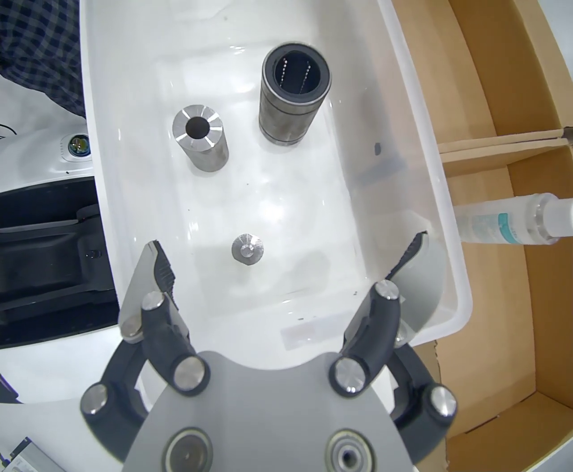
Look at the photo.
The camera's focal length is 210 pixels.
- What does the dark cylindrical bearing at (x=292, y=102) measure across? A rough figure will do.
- Just about 5cm.
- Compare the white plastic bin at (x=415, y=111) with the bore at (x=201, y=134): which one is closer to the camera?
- The white plastic bin, it seems.
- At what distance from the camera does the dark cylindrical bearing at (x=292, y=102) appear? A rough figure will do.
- Somewhere near 15cm.
